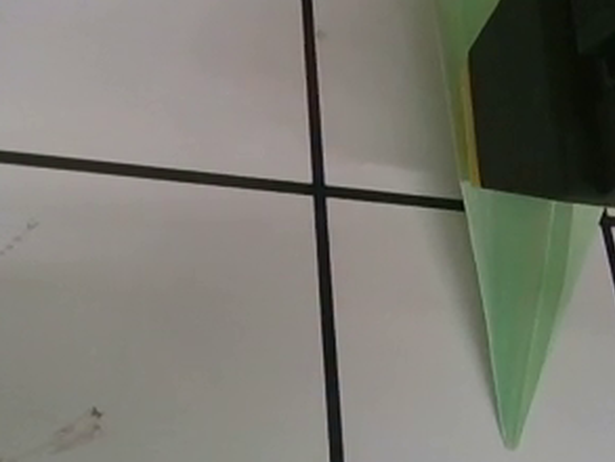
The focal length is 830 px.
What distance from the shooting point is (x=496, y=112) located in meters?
0.195

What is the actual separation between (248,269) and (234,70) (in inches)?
2.53

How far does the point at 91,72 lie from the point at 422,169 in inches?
4.09

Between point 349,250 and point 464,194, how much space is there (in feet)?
0.149

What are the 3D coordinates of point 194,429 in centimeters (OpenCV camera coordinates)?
(-2.8, 4.8, 20.4)

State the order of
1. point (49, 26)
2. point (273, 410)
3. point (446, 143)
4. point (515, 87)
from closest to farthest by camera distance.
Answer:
1. point (515, 87)
2. point (273, 410)
3. point (49, 26)
4. point (446, 143)

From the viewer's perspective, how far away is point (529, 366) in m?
0.243

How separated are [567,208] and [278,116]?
98mm

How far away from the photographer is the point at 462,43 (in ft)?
0.923

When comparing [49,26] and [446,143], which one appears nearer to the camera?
[49,26]

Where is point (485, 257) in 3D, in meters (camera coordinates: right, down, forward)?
(0.053, 0.008, 0.252)

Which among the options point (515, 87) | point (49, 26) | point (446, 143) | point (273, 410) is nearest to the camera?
point (515, 87)

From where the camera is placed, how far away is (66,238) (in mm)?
212

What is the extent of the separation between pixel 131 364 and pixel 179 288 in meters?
0.024

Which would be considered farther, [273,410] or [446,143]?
[446,143]

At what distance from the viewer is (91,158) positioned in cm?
22.3

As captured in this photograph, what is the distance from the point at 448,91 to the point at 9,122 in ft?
0.456

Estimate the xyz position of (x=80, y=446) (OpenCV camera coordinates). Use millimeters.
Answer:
(-53, 50, 193)

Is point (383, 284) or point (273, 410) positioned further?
point (383, 284)

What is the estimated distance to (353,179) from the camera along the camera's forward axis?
24.9 centimetres

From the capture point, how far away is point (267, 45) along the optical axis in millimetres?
258

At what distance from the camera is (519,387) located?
0.239 metres

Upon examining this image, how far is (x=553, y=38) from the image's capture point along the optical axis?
0.175 m
